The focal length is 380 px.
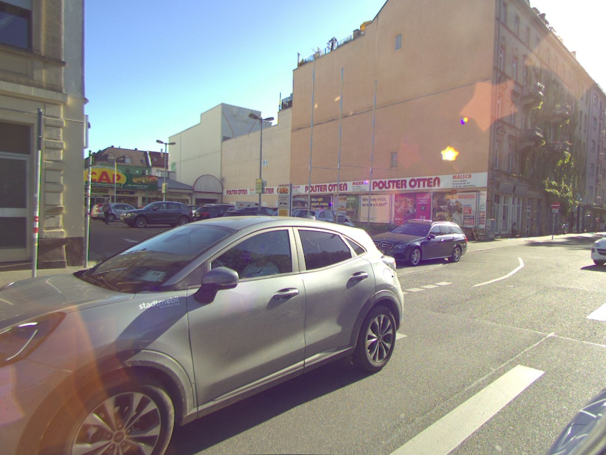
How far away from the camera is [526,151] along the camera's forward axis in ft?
105

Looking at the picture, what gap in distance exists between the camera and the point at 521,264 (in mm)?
13147

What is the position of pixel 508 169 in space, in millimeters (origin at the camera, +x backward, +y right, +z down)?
(-28983, 15535, -4209)

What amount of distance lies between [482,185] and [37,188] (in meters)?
26.9

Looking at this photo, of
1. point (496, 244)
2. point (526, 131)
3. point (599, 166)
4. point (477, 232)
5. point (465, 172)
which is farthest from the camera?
point (599, 166)

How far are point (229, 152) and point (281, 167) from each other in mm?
15757

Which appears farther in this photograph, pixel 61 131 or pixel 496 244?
pixel 496 244

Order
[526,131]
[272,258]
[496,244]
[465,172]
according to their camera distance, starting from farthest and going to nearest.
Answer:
[526,131] → [465,172] → [496,244] → [272,258]

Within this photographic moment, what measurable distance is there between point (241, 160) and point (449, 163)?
35.3 meters

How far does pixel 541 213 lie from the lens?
3622 centimetres

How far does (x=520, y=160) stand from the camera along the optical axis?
3083 centimetres

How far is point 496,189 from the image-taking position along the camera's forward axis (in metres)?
27.3

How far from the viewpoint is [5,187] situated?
8465 millimetres

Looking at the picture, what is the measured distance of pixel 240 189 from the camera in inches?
2266

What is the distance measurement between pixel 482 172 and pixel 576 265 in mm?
15817

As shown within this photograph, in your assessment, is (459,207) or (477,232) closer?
(477,232)

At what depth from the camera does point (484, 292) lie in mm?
8119

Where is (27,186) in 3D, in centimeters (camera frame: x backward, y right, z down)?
(-868, -655, -93)

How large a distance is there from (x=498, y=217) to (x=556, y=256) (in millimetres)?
13755

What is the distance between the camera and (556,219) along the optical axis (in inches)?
1525

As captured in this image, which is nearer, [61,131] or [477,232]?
[61,131]

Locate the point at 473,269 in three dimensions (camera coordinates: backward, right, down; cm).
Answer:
(-1198, 531, 125)

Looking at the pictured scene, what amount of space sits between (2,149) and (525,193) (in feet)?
115
